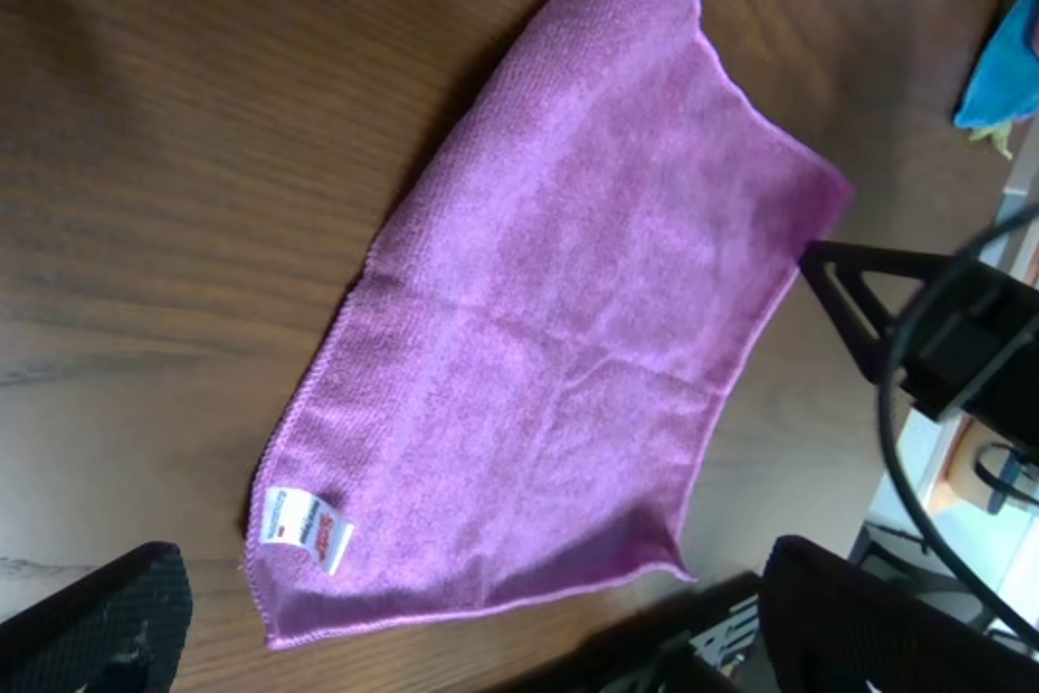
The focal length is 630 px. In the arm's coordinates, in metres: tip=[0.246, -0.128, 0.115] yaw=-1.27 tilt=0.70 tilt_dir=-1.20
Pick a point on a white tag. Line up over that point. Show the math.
White tag: at (301, 522)
Spot straight below the gripper: (184, 329)
Offset right in the image ≈ 0.028 m
Offset up in the image ≈ -0.083 m
Image right, in the arm's axes = (cos(yaw), sin(yaw)) = (cos(-1.27), sin(-1.27)) = (0.296, -0.955)
Image up, in the arm's axes = (-sin(yaw), cos(yaw)) = (0.955, 0.296)
Move = offset right × image right + offset up × image up = 0.028 × (0.296, -0.955) + (-0.083) × (0.955, 0.296) = (-0.071, -0.051) m
New position = tip + move = (0.246, -0.128) + (-0.071, -0.051) = (0.175, -0.179) m
Distance to move = √((-0.071)² + (-0.051)²) = 0.087 m
Lined up already (within 0.02 m)? 0.087 ≥ 0.02, so no
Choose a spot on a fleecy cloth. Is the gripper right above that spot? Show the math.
Fleecy cloth: at (506, 405)
Spot straight below the gripper: (184, 329)
Offset right in the image ≈ 0.131 m
Offset up in the image ≈ -0.069 m
Image right, in the arm's axes = (cos(yaw), sin(yaw)) = (cos(-1.27), sin(-1.27)) = (0.296, -0.955)
Image up, in the arm's axes = (-sin(yaw), cos(yaw)) = (0.955, 0.296)
Move = offset right × image right + offset up × image up = 0.131 × (0.296, -0.955) + (-0.069) × (0.955, 0.296) = (-0.027, -0.146) m
New position = tip + move = (0.246, -0.128) + (-0.027, -0.146) = (0.219, -0.274) m
Distance to move = √((-0.027)² + (-0.146)²) = 0.148 m
Lined up (within 0.02 m)? 0.148 ≥ 0.02, so no
